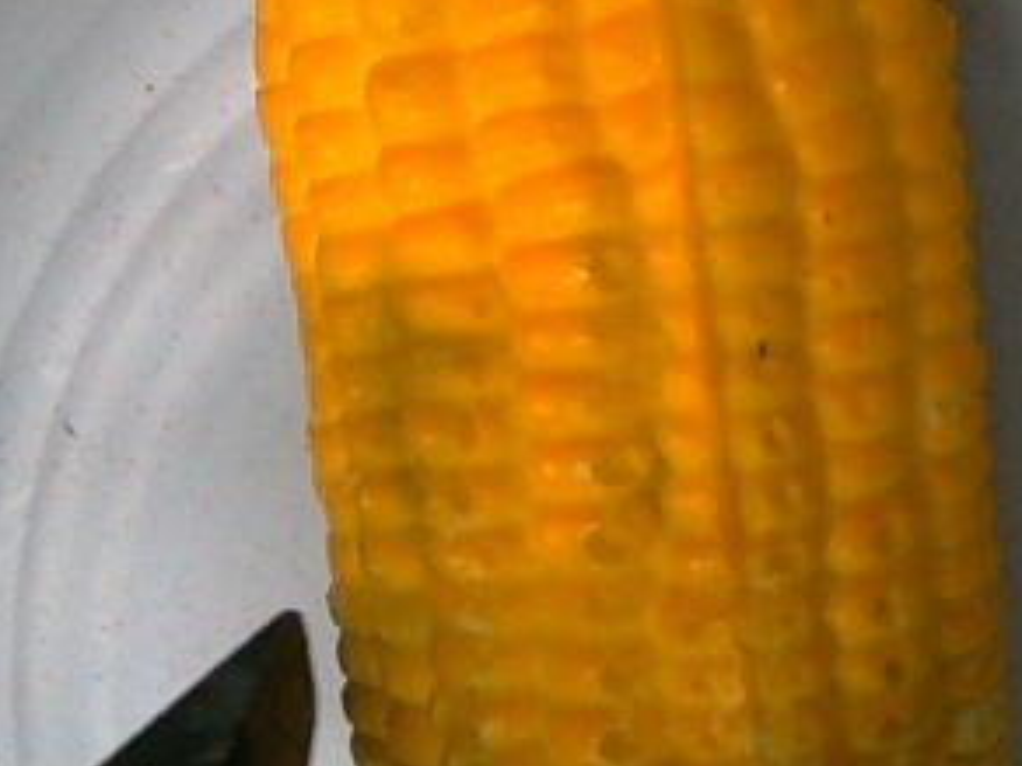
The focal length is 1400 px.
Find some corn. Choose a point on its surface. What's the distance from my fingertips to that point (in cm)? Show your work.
Where the fingertips would meet: pixel (772, 648), depth ≈ 10.0 cm
Corn: pixel (610, 40), depth ≈ 8.2 cm
Ahead = object depth - fingertip depth = 8.2 - 10.0 = -1.8 cm
Right of the fingertips ≈ -1.1 cm
Down from the fingertips ≈ -4.0 cm
Total distance = sqrt(ahead^2 + right^2 + down^2) = sqrt((-1.8)^2 + (-1.1)^2 + (-4.0)^2) = 4.5 cm
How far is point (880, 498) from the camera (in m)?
0.088
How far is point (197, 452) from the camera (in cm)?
14.1
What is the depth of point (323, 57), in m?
0.089
